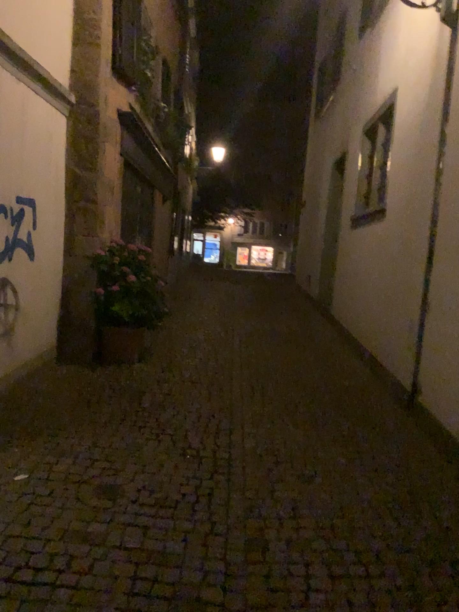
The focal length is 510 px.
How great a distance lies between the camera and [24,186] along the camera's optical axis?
4.20 metres

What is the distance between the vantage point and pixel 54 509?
2717 millimetres

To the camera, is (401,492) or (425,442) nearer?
(401,492)

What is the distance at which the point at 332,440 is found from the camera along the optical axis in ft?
12.8

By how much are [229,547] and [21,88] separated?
11.7ft

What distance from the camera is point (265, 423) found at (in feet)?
13.8

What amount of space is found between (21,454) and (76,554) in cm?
112

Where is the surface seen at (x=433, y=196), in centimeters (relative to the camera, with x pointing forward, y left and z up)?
(427, -172, 87)

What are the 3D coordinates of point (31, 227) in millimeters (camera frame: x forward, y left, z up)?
(4367, 1700, 621)

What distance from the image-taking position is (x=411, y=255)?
4.69m

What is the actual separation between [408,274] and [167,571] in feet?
11.2

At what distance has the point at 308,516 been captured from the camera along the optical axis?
9.34 ft

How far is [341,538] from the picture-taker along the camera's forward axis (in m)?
2.65

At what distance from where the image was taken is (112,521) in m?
2.67

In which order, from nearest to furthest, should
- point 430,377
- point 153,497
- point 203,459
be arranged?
point 153,497
point 203,459
point 430,377

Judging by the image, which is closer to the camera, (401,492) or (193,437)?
(401,492)

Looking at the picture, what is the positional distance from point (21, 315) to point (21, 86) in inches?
73.3

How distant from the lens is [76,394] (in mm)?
4387

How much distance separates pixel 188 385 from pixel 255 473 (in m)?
1.76

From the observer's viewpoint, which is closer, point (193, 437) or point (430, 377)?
point (193, 437)

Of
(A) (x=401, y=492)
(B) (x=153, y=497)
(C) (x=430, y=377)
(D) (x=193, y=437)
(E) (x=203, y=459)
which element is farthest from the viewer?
(C) (x=430, y=377)

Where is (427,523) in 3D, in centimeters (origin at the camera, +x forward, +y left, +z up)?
(282, -111, -124)

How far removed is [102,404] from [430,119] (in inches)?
149
